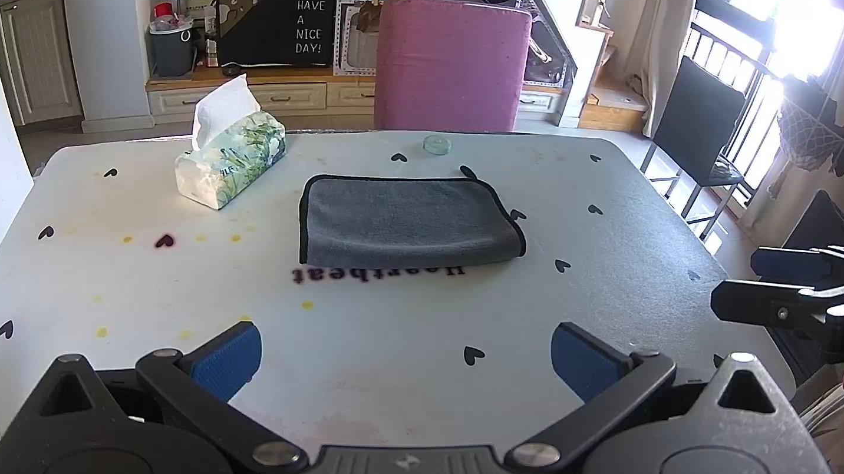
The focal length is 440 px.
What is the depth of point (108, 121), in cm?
196.7
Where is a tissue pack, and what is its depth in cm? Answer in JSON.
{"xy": [212, 175], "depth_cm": 54.9}
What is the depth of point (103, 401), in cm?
6.5
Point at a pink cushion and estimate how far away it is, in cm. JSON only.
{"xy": [451, 60], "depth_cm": 195.7}
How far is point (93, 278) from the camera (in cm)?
45.5
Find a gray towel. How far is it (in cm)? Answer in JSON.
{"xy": [363, 222], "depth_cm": 58.5}
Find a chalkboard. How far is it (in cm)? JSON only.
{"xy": [287, 26], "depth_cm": 197.8}
